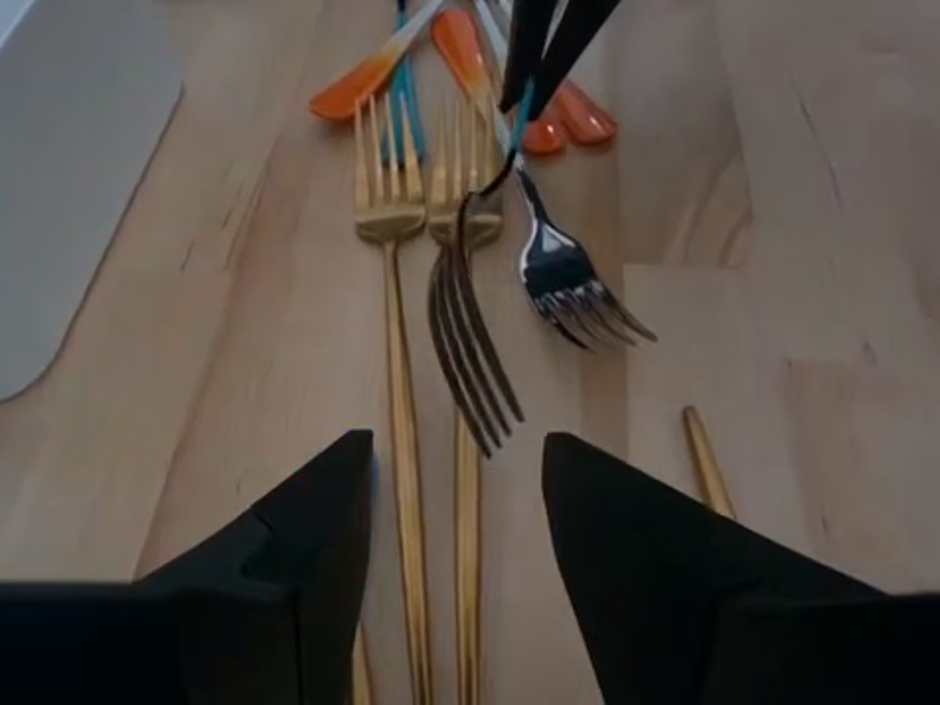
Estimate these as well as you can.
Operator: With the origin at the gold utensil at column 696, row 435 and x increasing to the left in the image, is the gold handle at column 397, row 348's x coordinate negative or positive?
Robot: positive
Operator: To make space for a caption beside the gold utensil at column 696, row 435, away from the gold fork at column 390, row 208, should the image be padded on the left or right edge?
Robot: right
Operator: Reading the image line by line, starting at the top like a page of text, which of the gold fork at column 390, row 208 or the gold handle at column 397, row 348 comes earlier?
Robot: the gold fork
